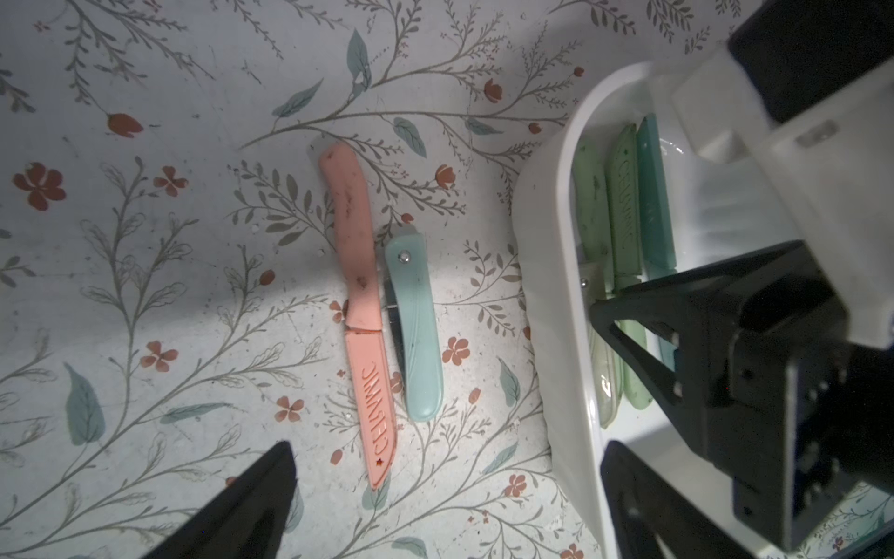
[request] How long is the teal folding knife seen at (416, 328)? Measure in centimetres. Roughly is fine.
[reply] 10 cm
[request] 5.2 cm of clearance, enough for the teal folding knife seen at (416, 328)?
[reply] Yep
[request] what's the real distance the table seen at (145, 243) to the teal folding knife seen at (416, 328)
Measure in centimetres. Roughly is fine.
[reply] 13 cm
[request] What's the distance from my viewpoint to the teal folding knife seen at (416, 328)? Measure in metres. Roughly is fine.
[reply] 0.17 m
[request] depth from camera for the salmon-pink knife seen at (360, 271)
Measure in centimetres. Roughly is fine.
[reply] 16 cm
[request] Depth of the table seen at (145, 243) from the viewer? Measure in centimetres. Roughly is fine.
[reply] 14 cm
